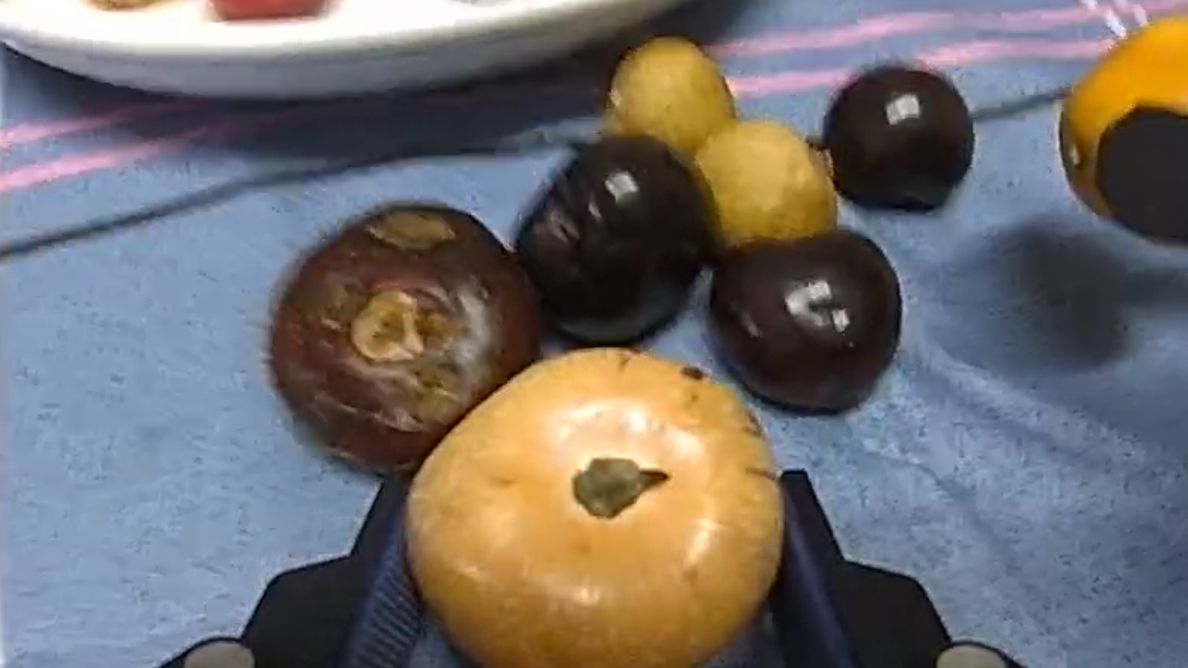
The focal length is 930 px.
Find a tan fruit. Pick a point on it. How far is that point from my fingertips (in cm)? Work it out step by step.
Where the fingertips would meet: at (589, 494), depth ~ 13.1 cm
Tan fruit: at (594, 528), depth ~ 9.9 cm
Forward = object depth - fingertip depth = 9.9 - 13.1 = -3.2 cm
Right of the fingertips ~ 0.1 cm
Down from the fingertips ~ -0.4 cm
Straight-line distance = sqrt(forward**2 + right**2 + down**2) = sqrt((-3.2)**2 + 0.1**2 + (-0.4)**2) = 3.2 cm
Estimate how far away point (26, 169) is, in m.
0.17
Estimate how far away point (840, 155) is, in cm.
18.2
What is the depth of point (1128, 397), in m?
0.15
